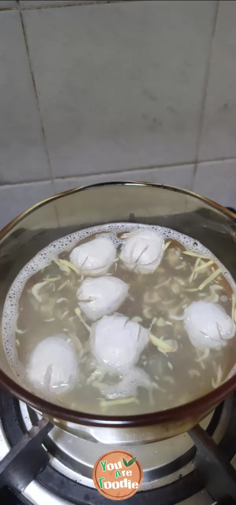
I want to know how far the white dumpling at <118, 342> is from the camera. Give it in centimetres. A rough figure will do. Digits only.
41

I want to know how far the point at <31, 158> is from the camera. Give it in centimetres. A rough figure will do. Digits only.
51

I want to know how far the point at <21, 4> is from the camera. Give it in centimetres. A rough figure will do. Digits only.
41

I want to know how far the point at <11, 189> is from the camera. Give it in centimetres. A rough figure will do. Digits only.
53

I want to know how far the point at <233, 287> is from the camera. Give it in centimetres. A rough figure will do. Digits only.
48

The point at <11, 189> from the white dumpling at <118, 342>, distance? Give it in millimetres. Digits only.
206

